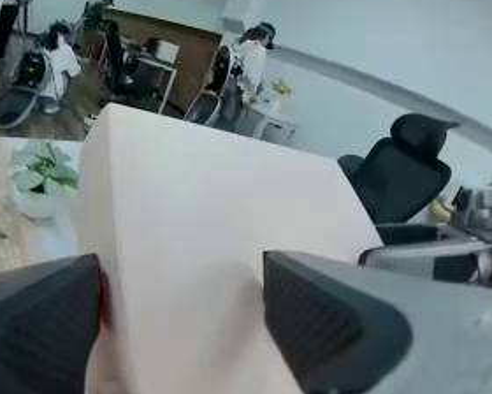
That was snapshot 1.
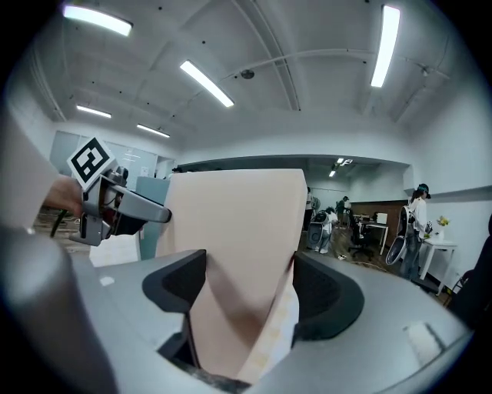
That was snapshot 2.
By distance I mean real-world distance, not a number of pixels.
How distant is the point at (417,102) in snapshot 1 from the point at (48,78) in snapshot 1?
3.17 m

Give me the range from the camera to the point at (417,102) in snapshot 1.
2.15 m

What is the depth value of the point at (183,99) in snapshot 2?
2.66 m

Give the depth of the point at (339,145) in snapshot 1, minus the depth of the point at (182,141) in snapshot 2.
-2.35 m

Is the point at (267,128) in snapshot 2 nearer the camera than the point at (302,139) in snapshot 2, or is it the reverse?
the point at (302,139) in snapshot 2

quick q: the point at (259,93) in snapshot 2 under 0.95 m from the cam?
no

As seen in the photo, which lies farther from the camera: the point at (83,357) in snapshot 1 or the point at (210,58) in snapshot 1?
the point at (210,58) in snapshot 1

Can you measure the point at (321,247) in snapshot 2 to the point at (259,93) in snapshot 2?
3.93 m

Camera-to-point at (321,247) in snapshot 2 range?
2.19 m

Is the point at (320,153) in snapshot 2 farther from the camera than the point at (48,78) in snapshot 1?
yes

